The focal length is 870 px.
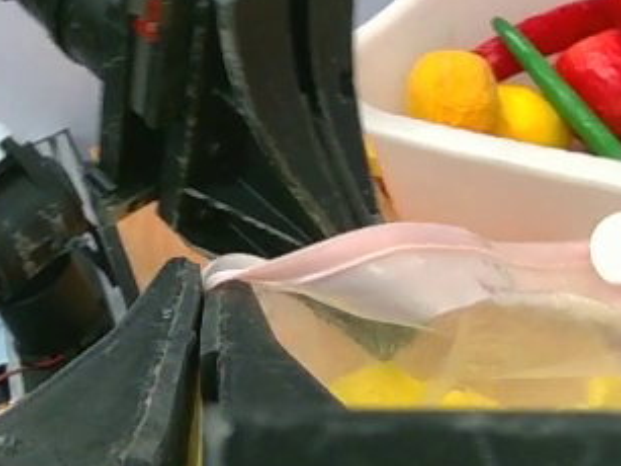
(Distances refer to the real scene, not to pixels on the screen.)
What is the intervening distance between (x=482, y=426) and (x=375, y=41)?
517 mm

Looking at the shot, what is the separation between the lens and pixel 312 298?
0.446ft

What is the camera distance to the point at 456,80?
528mm

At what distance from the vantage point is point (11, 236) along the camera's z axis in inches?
19.48

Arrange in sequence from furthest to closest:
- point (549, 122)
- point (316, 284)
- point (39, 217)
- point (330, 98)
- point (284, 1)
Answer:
point (549, 122) → point (39, 217) → point (330, 98) → point (284, 1) → point (316, 284)

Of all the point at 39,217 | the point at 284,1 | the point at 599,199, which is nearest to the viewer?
the point at 284,1

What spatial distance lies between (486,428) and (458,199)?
0.422m

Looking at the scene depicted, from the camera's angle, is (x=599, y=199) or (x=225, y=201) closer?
(x=225, y=201)

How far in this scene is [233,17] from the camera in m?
0.207

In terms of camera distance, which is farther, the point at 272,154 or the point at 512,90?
the point at 512,90

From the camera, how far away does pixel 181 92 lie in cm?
23.1

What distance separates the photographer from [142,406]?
3.39 inches

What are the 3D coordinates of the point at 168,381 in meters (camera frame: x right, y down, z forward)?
(-0.015, 0.016, 0.094)

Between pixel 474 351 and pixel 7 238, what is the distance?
40.5 centimetres

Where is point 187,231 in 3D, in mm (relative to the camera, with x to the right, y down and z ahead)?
(-39, -1, 272)

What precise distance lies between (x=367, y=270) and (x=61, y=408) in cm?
6.5

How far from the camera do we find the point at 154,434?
80 mm

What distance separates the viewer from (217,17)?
21.3 cm

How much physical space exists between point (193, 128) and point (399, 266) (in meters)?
0.115

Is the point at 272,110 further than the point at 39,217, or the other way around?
the point at 39,217

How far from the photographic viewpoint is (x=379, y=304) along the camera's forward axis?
0.457 ft

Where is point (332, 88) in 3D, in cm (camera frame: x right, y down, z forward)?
(0.6, -4.1, 24.2)

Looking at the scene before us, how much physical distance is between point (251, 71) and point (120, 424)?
0.149 metres
